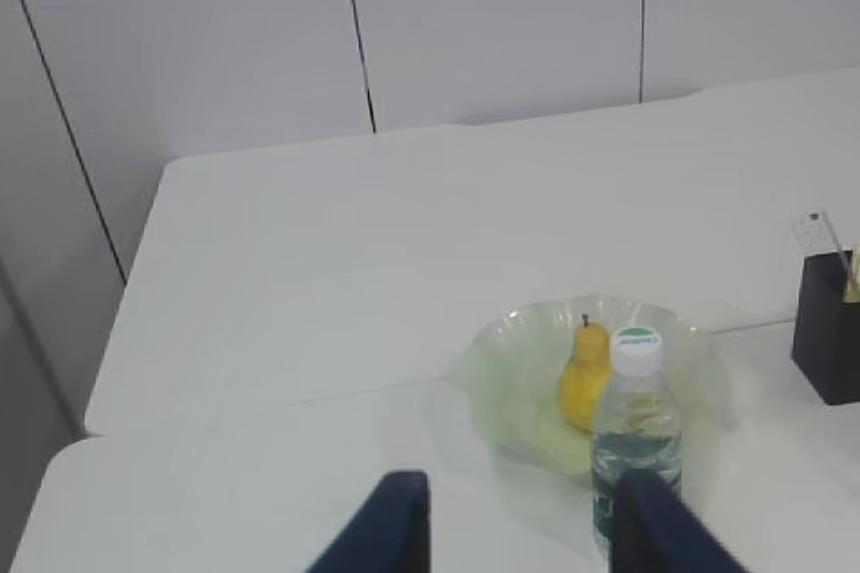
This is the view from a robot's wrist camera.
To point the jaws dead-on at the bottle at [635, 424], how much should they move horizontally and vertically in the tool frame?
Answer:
right: 7.7 centimetres / down: 19.5 centimetres
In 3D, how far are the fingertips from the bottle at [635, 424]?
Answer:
43.5 centimetres
